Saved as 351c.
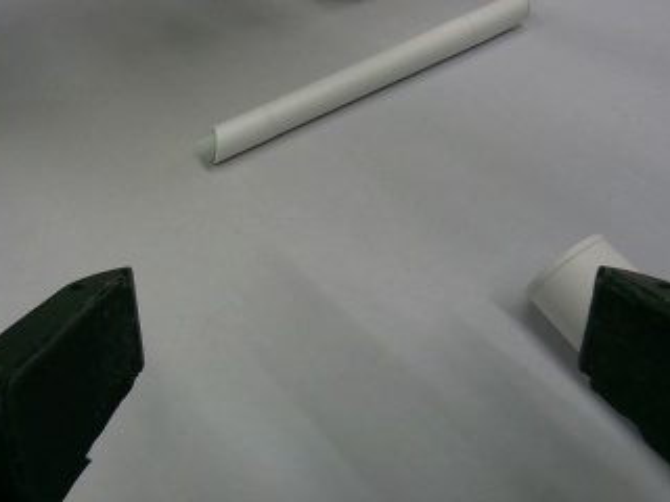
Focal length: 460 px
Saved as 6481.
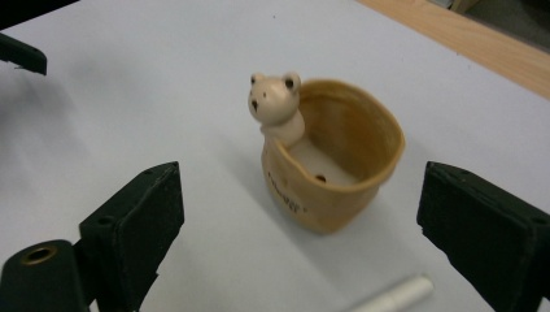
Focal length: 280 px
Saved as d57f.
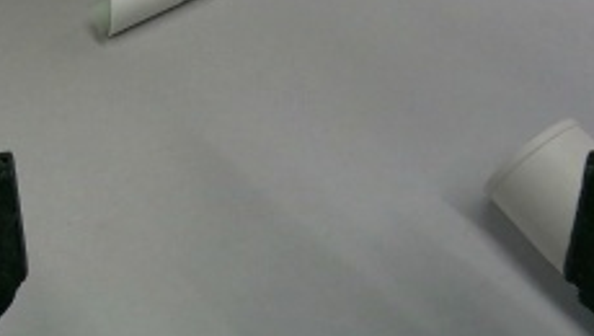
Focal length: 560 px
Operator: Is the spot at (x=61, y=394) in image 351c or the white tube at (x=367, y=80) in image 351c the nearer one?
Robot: The spot at (x=61, y=394) in image 351c
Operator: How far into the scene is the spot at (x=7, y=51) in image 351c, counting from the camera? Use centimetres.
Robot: 22.7 cm
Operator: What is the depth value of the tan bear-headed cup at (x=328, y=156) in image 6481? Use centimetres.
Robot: 22.9 cm
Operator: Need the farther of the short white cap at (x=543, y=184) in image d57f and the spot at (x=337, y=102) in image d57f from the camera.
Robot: The spot at (x=337, y=102) in image d57f
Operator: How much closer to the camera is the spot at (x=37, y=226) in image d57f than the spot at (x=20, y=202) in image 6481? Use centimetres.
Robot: 8.7 cm
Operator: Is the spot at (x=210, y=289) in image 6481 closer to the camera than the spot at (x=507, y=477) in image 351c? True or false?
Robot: False
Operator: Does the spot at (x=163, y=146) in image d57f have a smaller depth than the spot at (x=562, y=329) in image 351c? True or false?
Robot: False
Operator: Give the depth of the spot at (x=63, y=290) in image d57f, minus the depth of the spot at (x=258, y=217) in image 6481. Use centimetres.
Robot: -7.7 cm
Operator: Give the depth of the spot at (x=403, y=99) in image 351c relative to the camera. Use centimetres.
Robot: 18.1 cm
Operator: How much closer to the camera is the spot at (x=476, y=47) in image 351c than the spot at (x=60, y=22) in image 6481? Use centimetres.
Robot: 17.0 cm
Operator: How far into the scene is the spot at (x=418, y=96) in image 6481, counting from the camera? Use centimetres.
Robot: 26.3 cm
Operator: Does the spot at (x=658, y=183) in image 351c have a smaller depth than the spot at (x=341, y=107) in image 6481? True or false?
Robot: True
